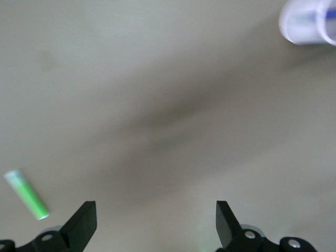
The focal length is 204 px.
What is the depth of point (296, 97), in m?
0.440
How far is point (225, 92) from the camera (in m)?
0.418
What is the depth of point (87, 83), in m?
0.383
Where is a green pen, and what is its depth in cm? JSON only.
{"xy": [28, 194], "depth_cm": 45.4}
